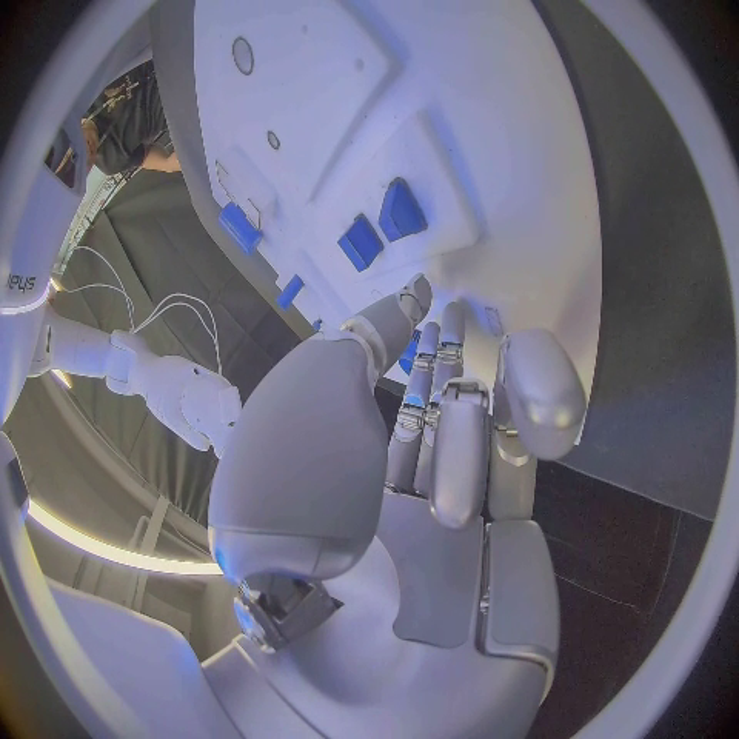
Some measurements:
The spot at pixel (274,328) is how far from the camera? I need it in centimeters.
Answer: 133.2 centimeters
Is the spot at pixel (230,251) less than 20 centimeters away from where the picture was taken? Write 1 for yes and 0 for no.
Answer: 0
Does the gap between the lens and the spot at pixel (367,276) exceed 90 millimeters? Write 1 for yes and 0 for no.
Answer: 1
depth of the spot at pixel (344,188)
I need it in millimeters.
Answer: 109 millimeters
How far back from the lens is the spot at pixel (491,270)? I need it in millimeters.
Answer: 92 millimeters
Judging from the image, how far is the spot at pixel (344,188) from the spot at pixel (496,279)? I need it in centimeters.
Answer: 9.8 centimeters
